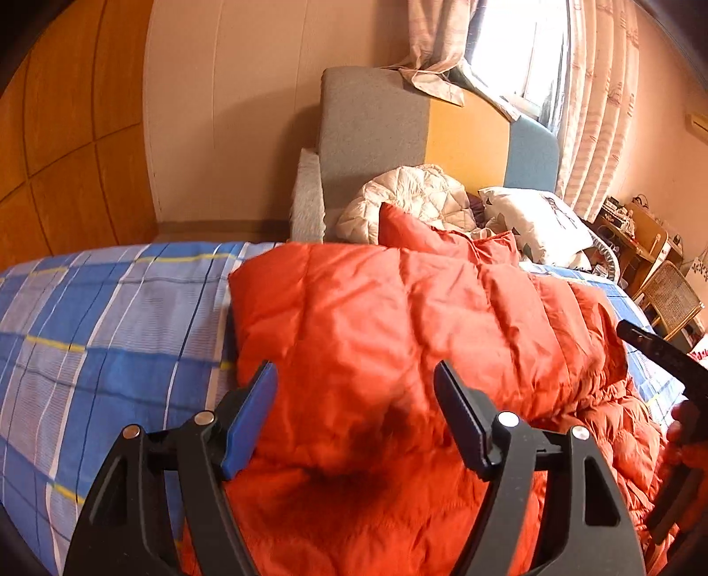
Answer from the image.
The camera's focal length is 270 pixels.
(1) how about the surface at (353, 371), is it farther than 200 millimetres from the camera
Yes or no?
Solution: No
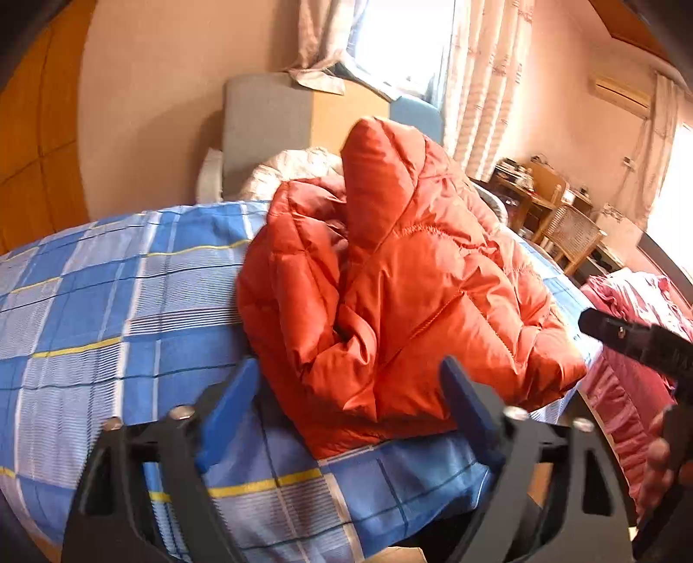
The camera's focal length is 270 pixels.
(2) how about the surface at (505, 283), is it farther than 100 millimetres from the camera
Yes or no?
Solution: Yes
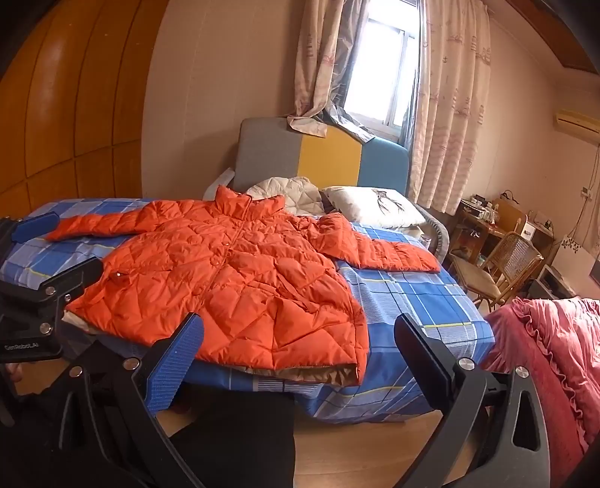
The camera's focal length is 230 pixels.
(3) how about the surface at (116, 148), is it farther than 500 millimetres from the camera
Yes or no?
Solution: Yes
